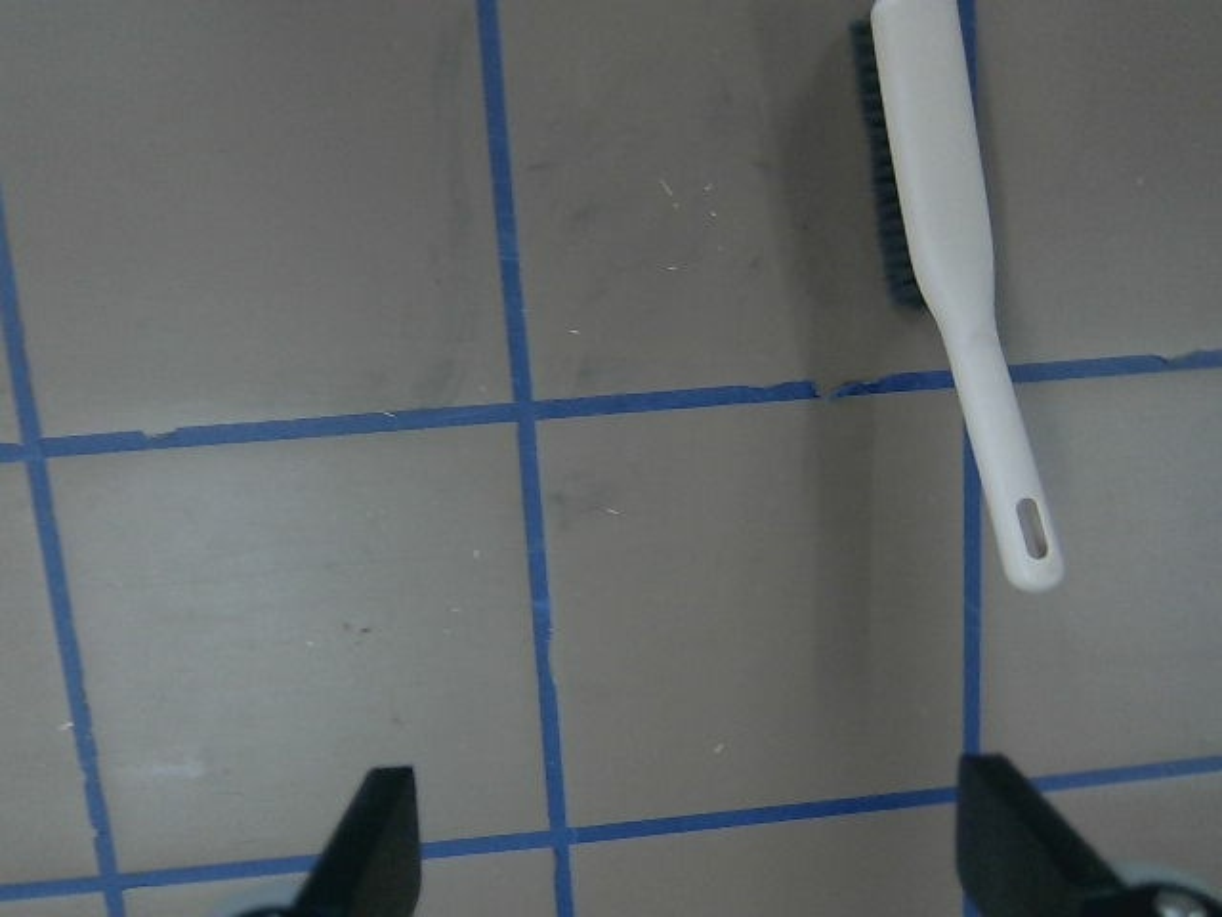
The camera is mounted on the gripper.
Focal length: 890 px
Question: How long is the brush handle at (1028, 545) in actual size? Measure in m.
Answer: 0.121 metres.

Question: How wide is the brush handle at (1028, 545), so I know how far to open the claw? Measure in m.
Answer: 0.022 metres.

